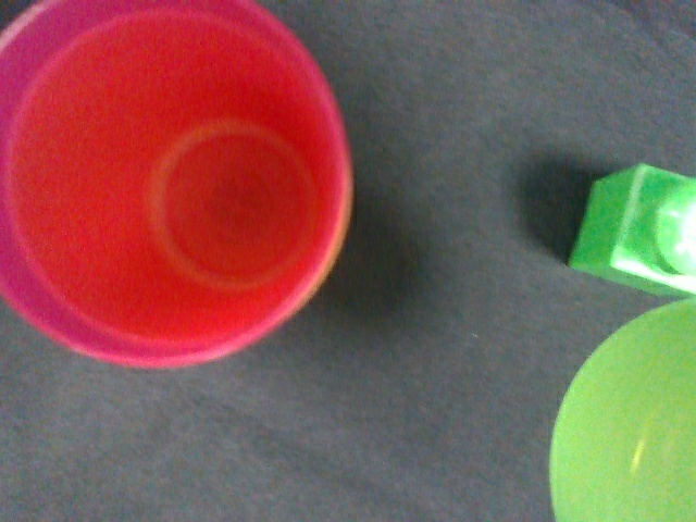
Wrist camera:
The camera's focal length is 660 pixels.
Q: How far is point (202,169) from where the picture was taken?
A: 212 mm
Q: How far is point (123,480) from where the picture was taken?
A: 231 mm
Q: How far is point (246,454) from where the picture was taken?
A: 230 mm
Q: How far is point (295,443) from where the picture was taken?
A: 230 mm
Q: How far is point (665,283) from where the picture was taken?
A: 192 mm
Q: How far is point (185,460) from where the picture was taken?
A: 231 mm
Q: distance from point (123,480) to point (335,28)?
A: 172 mm
